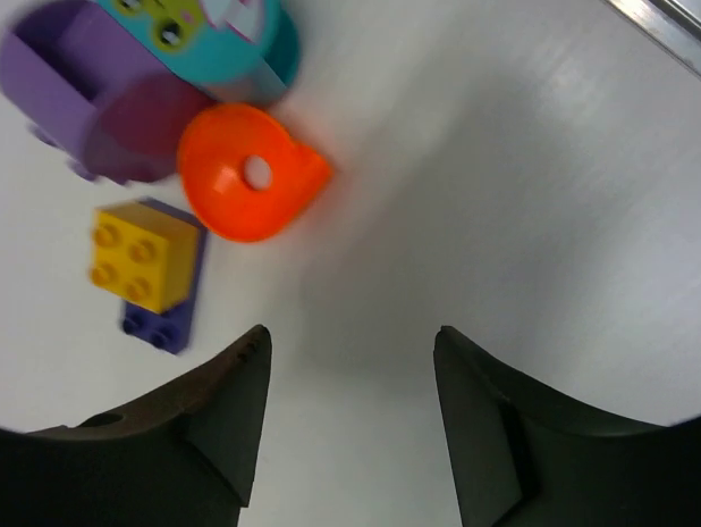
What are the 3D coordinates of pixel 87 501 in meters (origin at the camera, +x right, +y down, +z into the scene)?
(-0.031, 0.028, 0.053)

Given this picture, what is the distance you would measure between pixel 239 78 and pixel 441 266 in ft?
0.297

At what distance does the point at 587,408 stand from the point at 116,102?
131 mm

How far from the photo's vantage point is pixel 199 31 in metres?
0.125

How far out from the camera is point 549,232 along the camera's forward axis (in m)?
0.147

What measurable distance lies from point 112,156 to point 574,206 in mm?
144

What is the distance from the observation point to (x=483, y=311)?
0.161 metres

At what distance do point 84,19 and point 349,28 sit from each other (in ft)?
0.254

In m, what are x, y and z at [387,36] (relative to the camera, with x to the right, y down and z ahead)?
(0.012, -0.074, 0.145)

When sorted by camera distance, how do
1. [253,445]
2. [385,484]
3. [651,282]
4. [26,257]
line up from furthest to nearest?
[26,257]
[385,484]
[651,282]
[253,445]

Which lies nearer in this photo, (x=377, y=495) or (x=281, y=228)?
(x=281, y=228)

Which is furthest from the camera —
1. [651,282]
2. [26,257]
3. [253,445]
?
[26,257]

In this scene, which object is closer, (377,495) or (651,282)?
(651,282)

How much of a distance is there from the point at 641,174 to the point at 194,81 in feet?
0.448

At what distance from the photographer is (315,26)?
15.0 centimetres

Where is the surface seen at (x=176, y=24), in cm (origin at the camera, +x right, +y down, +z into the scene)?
(-4.9, -6.7, 12.5)

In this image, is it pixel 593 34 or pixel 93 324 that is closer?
pixel 593 34

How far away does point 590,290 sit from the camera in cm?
14.8

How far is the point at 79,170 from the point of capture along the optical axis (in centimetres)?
13.3

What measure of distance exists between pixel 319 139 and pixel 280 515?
18.2cm

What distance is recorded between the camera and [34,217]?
8.27 inches

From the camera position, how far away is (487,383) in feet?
0.305

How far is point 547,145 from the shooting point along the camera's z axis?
140mm
